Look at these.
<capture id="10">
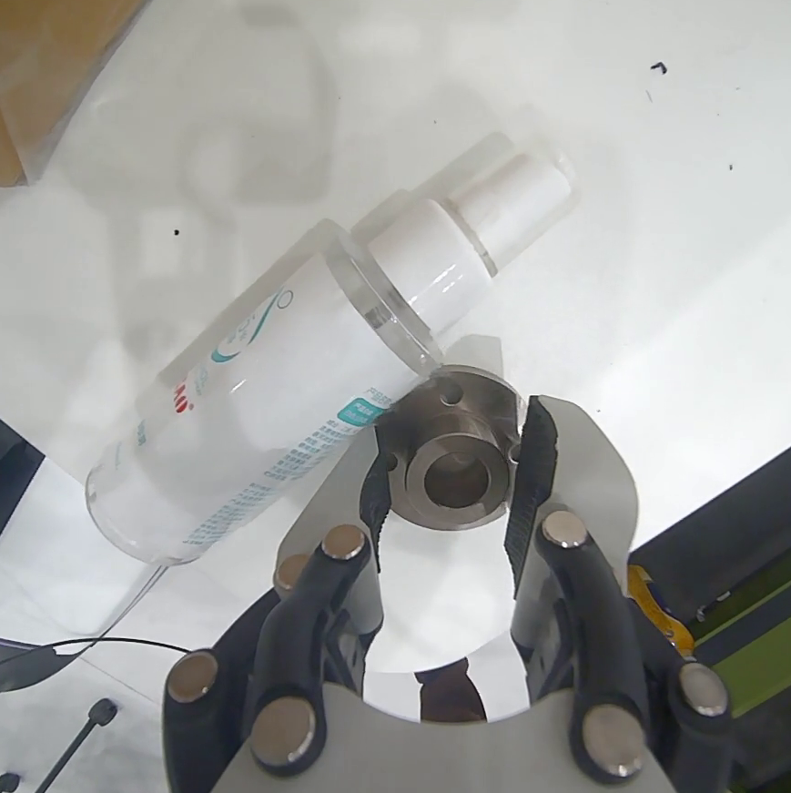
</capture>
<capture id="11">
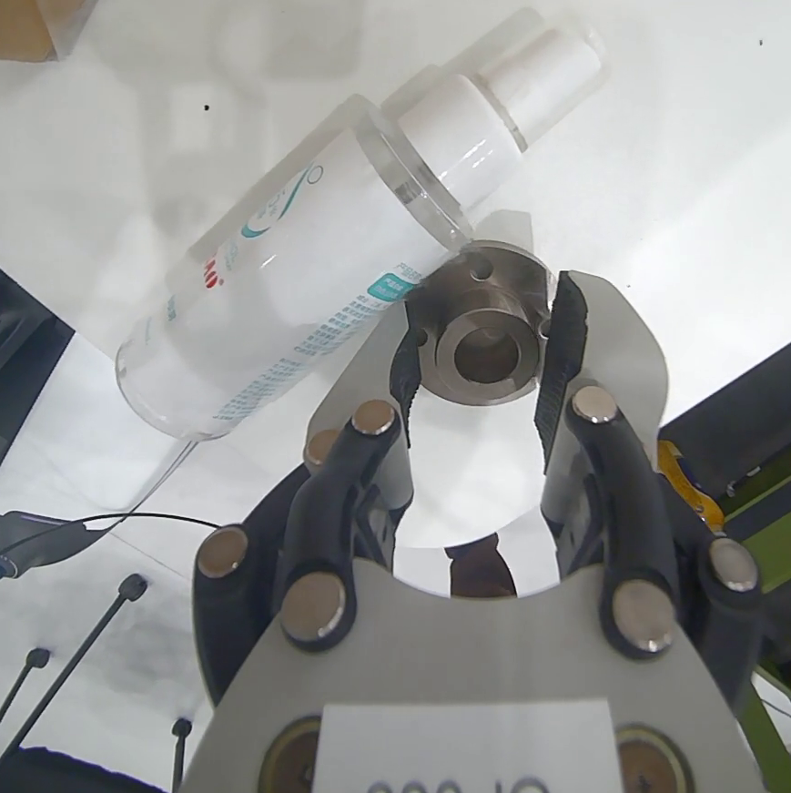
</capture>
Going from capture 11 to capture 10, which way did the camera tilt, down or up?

up

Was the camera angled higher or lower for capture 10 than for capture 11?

higher

